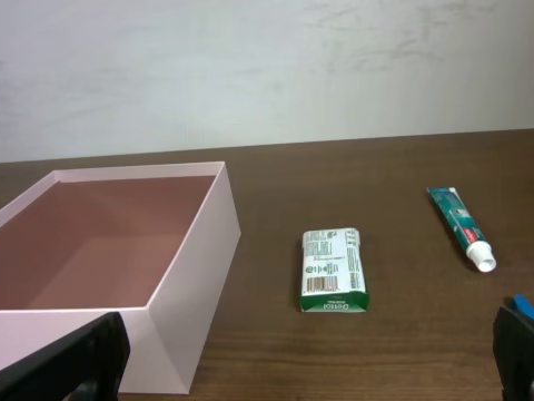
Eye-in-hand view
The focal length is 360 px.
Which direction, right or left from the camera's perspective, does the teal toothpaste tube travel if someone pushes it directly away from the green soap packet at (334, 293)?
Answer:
right
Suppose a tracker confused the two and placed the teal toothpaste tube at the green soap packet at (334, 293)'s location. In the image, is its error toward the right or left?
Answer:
left
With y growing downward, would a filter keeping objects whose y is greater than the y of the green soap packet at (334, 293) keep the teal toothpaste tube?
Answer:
no
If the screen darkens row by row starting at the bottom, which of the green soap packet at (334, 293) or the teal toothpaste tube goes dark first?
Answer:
the green soap packet
